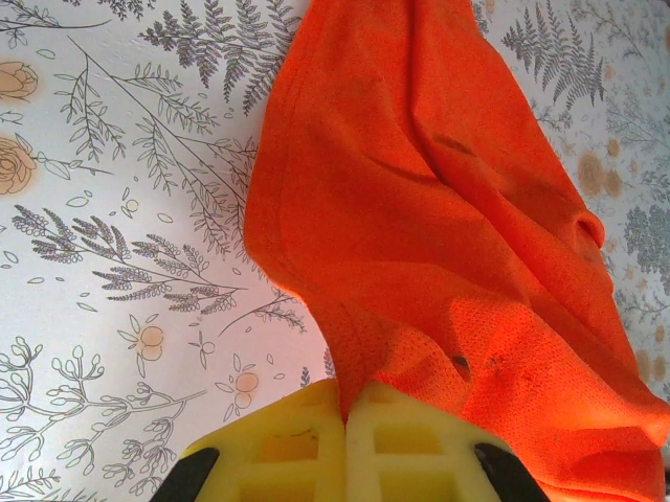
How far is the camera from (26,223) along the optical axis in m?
0.184

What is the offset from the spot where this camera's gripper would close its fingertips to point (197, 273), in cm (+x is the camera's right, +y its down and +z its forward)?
(-7.8, -2.3, 12.6)

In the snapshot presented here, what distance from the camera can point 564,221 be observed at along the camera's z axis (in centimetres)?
30.7

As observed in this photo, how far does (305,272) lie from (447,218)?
99mm

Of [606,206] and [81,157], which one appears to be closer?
[81,157]

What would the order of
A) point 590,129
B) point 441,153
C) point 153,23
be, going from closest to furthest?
point 153,23 → point 441,153 → point 590,129

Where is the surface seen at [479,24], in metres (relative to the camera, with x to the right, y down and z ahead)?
(0.118, -0.189, 0.336)

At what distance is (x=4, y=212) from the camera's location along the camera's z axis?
181mm

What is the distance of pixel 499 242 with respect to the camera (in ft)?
0.839

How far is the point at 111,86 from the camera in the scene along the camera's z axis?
20.3cm

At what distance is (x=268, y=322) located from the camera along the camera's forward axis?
23.8 cm

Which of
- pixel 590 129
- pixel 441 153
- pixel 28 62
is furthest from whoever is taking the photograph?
pixel 590 129

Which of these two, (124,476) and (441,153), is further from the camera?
(441,153)

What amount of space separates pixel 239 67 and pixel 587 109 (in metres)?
0.357

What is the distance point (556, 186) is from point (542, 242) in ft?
0.313

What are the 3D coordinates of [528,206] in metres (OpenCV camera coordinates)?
(0.144, -0.034, 0.308)

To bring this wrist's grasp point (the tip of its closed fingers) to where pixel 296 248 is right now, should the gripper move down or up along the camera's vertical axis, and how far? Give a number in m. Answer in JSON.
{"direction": "up", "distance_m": 0.036}

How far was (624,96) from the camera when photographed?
44.4 centimetres

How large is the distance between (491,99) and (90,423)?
1.121ft

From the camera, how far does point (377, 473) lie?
0.189 ft

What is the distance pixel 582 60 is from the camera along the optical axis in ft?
1.339

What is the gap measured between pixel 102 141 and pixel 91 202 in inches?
1.21

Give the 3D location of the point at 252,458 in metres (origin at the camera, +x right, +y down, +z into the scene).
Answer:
(-0.013, 0.032, 0.063)

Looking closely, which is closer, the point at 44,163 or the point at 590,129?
the point at 44,163

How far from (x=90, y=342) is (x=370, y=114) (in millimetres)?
203

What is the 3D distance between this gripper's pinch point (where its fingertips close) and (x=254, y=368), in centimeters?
15.2

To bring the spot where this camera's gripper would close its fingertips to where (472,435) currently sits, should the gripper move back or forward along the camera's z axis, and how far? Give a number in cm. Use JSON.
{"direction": "back", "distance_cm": 2.8}
